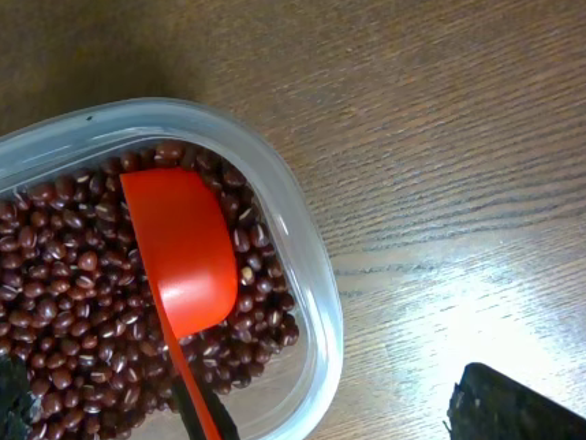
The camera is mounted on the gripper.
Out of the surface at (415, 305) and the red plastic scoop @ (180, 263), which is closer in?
red plastic scoop @ (180, 263)

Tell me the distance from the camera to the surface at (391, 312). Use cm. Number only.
21.4

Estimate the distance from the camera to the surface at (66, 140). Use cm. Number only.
10.9

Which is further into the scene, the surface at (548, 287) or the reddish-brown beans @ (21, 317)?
surface at (548, 287)

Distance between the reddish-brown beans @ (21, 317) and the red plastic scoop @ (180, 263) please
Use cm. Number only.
6.3

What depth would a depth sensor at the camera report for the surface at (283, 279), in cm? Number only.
15.3

